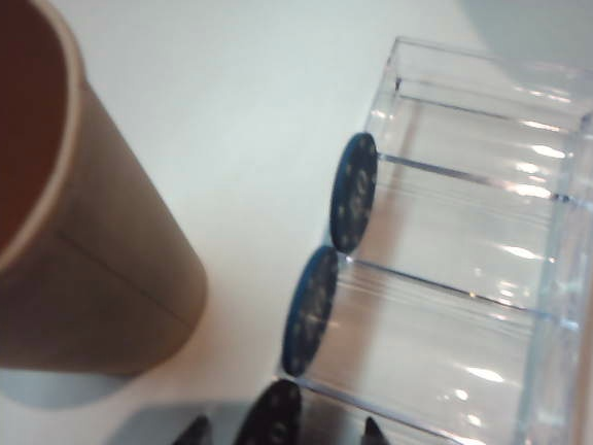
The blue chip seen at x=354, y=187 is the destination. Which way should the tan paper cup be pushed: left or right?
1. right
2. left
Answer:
1
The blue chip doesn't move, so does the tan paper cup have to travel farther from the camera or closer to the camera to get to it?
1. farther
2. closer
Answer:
1
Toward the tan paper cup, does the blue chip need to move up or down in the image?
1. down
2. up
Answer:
1
